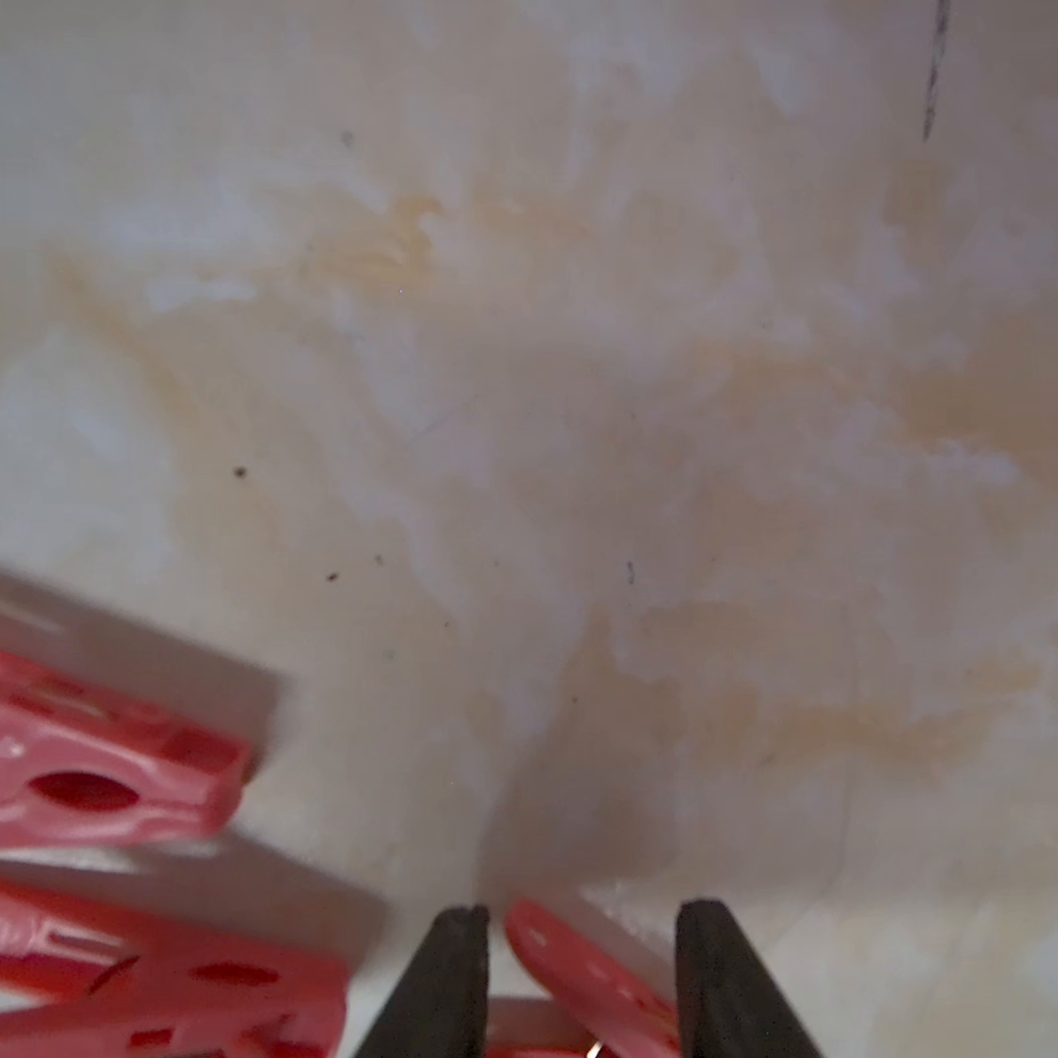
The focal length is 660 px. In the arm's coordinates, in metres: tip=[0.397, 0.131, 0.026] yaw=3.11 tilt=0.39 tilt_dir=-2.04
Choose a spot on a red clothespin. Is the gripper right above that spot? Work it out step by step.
Red clothespin: at (584, 970)
Spot straight below the gripper: (586, 902)
Offset right in the picture ~ -0.002 m
Offset up in the picture ~ -0.006 m
Picture right, in the arm's axes = (cos(yaw), sin(yaw)) = (cos(3.11), sin(3.11)) = (-1.000, 0.032)
Picture up, in the arm's axes = (-sin(yaw), cos(yaw)) = (-0.032, -1.000)
Move = offset right * picture right + offset up * picture up = -0.002 * (-1.000, 0.032) + (-0.006) * (-0.032, -1.000) = (0.002, 0.006) m
New position = tip + move = (0.397, 0.131) + (0.002, 0.006) = (0.399, 0.137) m
Length of the move = sqrt(0.002**2 + 0.006**2) = 0.006 m
Lined up (within 0.02 m)? 0.006 < 0.02, so yes
